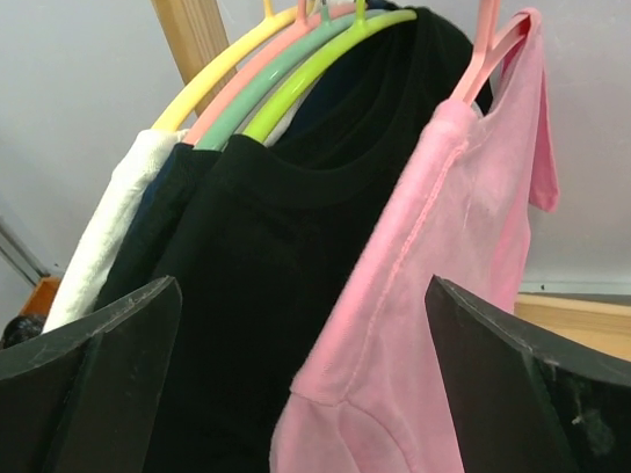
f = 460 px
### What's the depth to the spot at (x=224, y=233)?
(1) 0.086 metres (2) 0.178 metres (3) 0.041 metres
2

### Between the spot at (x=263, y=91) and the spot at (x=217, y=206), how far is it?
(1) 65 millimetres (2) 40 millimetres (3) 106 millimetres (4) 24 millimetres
1

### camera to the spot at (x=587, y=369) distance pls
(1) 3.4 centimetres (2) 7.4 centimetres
2

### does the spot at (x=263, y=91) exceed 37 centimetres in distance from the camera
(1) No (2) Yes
1

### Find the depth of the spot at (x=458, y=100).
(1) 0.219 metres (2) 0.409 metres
1

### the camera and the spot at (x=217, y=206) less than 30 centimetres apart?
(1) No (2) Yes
2

